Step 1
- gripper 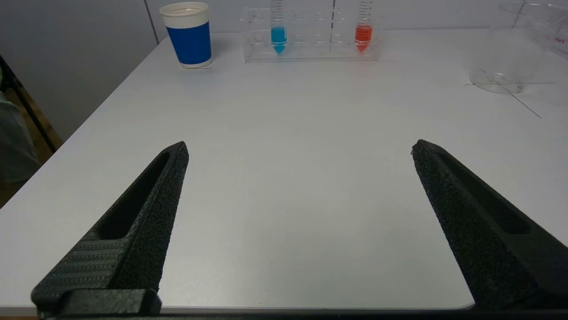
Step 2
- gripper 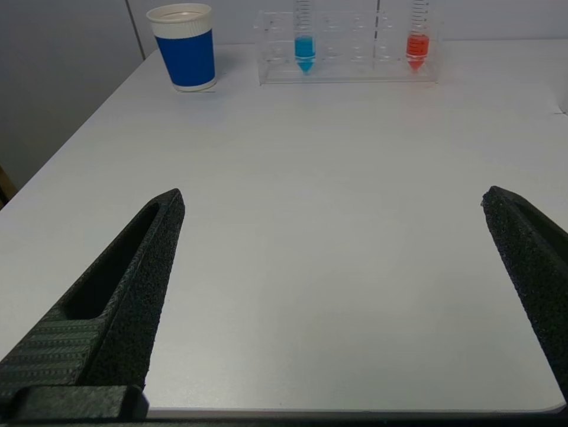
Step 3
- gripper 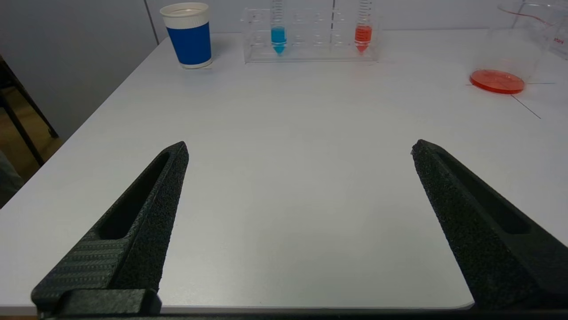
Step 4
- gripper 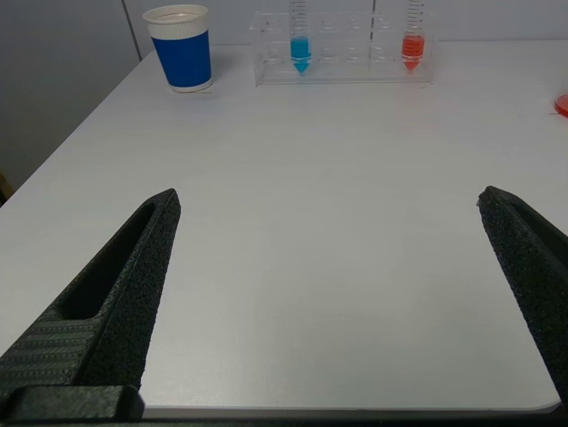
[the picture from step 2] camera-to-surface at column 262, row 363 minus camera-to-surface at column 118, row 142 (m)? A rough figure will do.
about -0.20 m

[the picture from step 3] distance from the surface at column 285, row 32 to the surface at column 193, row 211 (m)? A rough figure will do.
about 0.38 m

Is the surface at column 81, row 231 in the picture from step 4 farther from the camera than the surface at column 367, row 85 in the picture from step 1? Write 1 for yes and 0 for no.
0

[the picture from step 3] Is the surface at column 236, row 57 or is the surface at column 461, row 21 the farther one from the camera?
the surface at column 461, row 21

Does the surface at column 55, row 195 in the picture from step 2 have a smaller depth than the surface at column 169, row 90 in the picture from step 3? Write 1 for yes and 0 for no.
1

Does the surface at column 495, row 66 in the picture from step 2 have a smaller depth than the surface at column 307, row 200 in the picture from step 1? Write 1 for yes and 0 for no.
0

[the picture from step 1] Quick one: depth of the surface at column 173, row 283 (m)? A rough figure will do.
about 0.22 m

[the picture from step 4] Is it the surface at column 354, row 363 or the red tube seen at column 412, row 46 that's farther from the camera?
the red tube seen at column 412, row 46

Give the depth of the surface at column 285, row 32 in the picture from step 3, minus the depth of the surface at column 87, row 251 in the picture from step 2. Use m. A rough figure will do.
0.21 m

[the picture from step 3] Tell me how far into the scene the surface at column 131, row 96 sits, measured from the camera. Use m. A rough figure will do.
about 0.44 m

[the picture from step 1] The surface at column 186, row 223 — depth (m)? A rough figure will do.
about 0.26 m

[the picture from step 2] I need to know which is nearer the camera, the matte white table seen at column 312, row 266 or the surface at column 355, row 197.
the matte white table seen at column 312, row 266

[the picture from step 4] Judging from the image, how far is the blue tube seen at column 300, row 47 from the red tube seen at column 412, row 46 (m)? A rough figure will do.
about 0.14 m

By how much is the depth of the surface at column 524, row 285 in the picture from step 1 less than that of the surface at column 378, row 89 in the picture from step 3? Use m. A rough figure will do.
0.37 m

